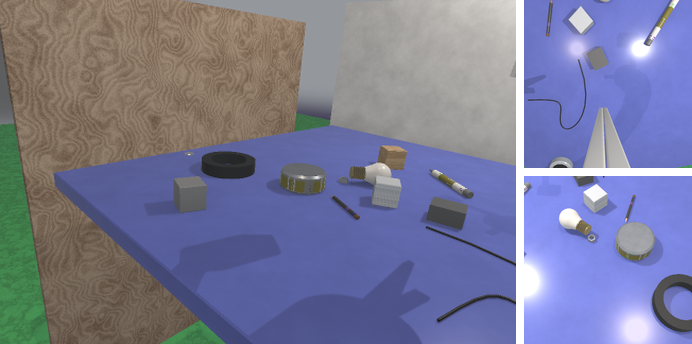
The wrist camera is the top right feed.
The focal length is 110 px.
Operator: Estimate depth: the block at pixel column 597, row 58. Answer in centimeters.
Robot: About 30.4 centimeters
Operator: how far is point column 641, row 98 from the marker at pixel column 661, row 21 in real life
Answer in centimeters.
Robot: About 22.3 centimeters
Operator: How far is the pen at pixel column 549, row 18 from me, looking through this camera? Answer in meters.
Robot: About 0.281 meters
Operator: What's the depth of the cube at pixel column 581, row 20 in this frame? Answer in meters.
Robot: About 0.259 meters
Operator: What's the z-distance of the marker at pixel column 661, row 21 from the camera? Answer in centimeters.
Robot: About 30.2 centimeters
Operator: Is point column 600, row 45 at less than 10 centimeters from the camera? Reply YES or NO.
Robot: NO
